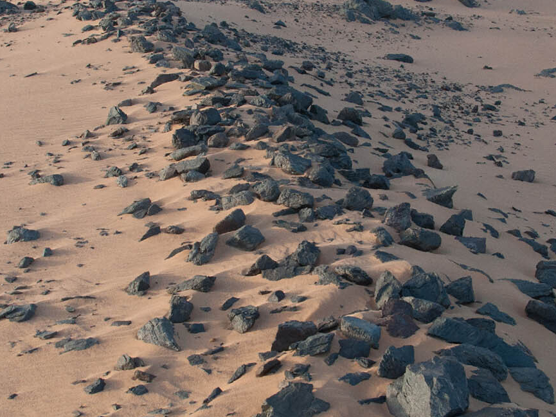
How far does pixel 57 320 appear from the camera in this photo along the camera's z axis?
4.41 m

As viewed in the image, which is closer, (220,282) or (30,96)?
(220,282)

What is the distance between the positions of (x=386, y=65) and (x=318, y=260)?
30.1 feet

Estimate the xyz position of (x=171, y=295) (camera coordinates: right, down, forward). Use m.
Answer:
(-0.72, 0.58, 4.51)

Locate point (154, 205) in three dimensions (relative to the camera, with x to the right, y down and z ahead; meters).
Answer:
(-1.09, -0.03, 5.79)

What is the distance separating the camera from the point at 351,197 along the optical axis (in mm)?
5504

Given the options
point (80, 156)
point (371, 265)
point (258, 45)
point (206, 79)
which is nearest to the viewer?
point (371, 265)

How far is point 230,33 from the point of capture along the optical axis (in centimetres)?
1283

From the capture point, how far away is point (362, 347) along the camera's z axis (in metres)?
3.63

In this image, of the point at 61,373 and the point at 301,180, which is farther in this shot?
the point at 301,180

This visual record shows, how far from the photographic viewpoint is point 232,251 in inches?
195

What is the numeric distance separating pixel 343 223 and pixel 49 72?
672cm

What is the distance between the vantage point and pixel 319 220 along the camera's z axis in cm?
527

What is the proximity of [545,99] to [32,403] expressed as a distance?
10.5 metres

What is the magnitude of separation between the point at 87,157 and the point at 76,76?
10.1ft

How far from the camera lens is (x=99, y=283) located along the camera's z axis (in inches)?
191

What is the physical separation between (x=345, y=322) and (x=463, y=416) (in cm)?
88

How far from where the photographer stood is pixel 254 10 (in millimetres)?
16474

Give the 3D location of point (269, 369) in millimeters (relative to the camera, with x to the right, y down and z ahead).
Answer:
(-42, 854, 3559)

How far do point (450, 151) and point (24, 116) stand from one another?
18.5ft

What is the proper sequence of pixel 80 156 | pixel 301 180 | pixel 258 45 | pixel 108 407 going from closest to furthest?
pixel 108 407, pixel 301 180, pixel 80 156, pixel 258 45

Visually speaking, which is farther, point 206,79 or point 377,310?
point 206,79

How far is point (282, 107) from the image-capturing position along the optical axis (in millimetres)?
7631
